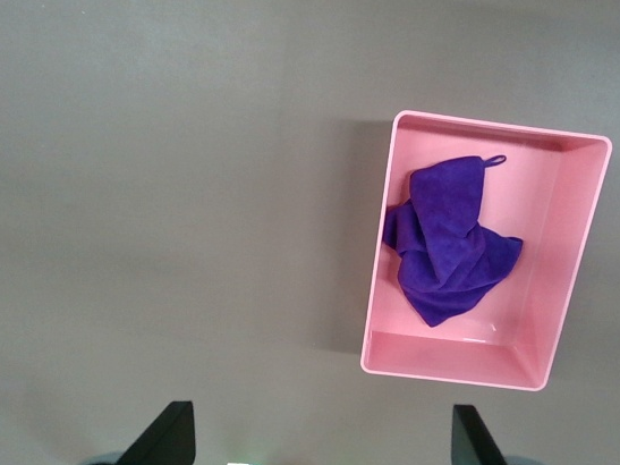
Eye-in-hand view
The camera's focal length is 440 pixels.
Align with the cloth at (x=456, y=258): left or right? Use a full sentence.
To reach the cloth at (x=456, y=258), the hand has to go right.
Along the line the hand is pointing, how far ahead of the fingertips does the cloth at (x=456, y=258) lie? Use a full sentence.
Projected onto the approach axis, the distance from the fingertips to the cloth at (x=456, y=258) comes to 394 millimeters.
